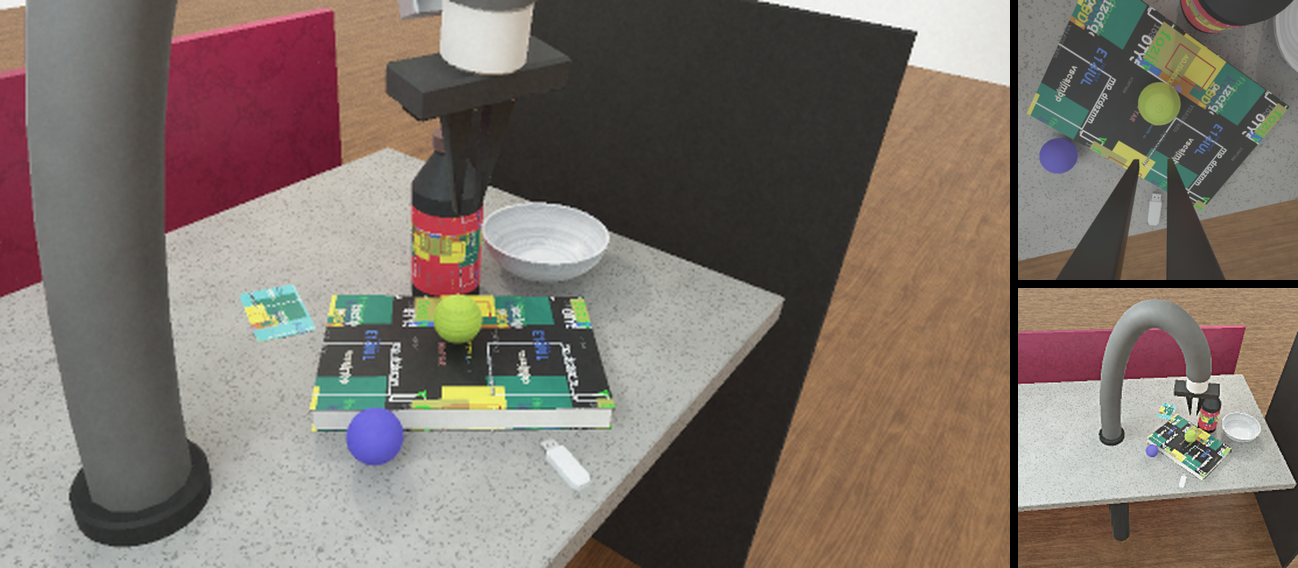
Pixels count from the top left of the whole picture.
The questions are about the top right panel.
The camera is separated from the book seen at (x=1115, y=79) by 10.2 inches.
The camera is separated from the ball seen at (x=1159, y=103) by 8.9 inches.
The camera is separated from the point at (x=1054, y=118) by 10.9 inches.
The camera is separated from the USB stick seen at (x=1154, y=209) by 13.2 inches.
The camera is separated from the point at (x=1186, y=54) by 9.8 inches.
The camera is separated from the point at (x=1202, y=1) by 6.1 inches.
